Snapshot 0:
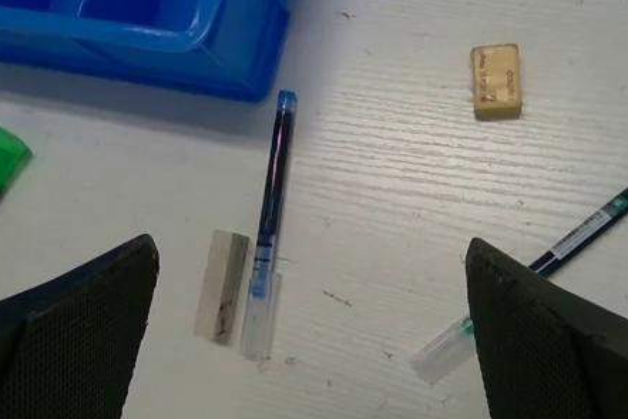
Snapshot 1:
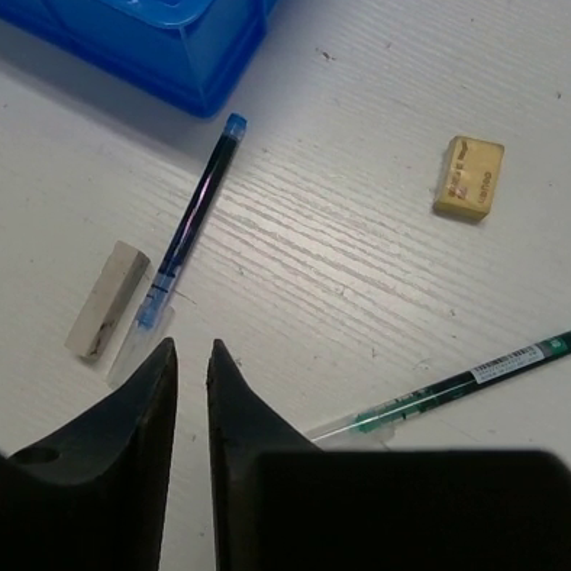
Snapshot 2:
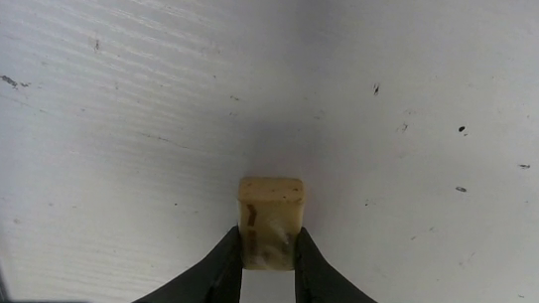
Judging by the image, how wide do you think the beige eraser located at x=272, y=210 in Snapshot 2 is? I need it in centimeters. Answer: 2.2 centimetres
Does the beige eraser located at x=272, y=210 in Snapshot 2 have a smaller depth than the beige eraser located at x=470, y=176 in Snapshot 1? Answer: yes
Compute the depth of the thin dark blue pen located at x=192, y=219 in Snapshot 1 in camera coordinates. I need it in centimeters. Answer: 27.0 centimetres
